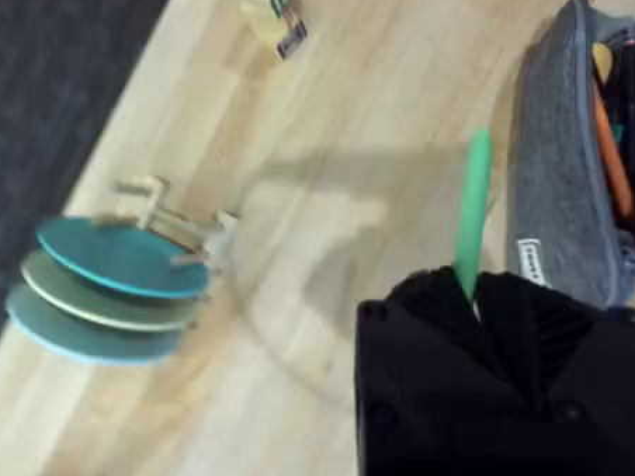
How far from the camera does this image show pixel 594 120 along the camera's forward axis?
296mm

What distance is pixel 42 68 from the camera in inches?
55.82

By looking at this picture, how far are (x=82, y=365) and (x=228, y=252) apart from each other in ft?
0.521

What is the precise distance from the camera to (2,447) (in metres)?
0.452

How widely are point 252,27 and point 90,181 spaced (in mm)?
188

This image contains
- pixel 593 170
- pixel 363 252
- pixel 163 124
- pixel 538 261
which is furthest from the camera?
pixel 163 124

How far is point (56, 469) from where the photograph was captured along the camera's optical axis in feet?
1.458

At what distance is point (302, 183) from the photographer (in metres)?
0.418

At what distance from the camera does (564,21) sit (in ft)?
1.055

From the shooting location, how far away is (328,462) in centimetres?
41.1

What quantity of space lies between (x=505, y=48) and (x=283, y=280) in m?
0.255

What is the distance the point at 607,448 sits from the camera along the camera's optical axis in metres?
0.102

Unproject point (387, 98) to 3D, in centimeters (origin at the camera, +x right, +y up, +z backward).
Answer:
(5.6, 11.2, -41.0)

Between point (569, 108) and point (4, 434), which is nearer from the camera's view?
point (569, 108)

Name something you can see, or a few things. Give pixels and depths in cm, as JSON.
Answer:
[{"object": "green pen", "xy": [472, 211], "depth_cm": 19.6}, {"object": "open bag", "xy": [561, 195], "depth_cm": 31.6}]

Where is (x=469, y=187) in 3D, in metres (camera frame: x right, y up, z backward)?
(0.060, 0.020, -0.199)

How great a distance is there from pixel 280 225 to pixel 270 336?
0.091 meters

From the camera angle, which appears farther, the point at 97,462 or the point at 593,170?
the point at 97,462
